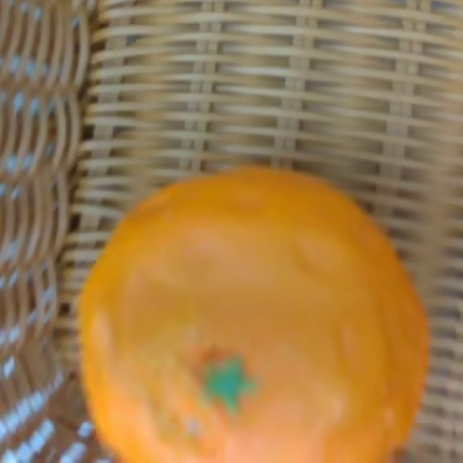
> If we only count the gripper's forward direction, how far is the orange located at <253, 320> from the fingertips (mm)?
16 millimetres
